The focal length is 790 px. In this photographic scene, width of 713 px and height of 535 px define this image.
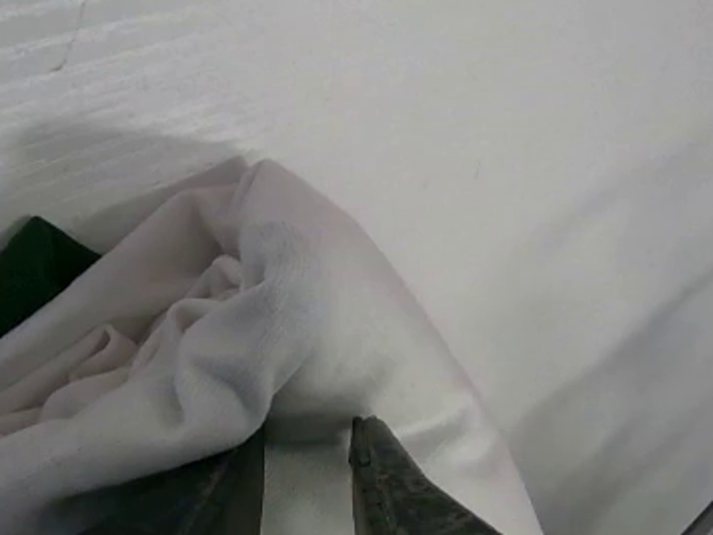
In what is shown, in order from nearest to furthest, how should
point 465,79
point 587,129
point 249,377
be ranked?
point 249,377 → point 465,79 → point 587,129

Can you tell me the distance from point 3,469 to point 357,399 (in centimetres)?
6.3

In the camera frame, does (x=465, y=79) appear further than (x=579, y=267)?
No

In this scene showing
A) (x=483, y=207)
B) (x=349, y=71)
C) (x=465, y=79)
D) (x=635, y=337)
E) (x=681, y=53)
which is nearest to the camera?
(x=349, y=71)

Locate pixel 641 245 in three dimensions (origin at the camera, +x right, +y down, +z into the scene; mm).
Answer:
(106, -8, 297)

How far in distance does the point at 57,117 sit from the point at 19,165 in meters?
0.010

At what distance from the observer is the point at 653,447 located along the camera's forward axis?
375 mm

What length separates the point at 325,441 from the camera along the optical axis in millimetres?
151

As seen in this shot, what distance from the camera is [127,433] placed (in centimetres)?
11.3

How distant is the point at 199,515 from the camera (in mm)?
93

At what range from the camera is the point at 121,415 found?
4.55 inches

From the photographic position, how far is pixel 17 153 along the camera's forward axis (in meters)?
0.129

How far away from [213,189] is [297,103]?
0.027 m

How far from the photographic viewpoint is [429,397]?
156 millimetres

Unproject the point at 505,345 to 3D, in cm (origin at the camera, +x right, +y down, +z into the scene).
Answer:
(4.8, 2.5, 25.2)

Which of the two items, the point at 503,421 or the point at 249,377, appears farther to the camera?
the point at 503,421

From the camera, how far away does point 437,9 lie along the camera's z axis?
18.7 cm

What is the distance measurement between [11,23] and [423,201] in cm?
10.9

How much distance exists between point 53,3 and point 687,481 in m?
0.415

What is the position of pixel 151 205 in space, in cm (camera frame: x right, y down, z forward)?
(-3.9, -1.2, 14.9)

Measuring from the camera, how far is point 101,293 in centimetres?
13.8

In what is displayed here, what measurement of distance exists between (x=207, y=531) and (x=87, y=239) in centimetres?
7.0
